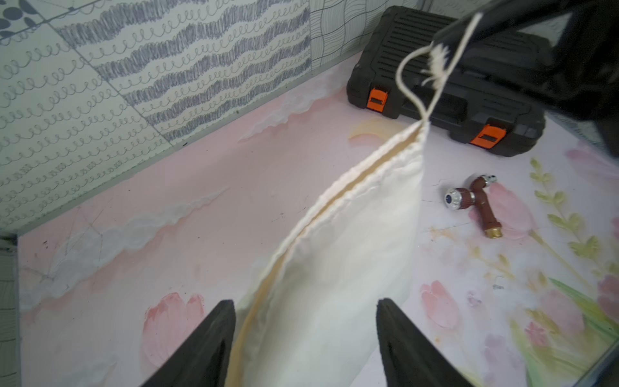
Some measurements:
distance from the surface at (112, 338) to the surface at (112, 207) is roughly 0.245 m
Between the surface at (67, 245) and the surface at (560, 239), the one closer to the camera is the surface at (560, 239).
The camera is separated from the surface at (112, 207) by 0.477 m.
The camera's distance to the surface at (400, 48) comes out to 0.487 m.
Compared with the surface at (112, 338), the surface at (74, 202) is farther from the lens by 0.123 m.
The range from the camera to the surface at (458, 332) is 0.344 m.
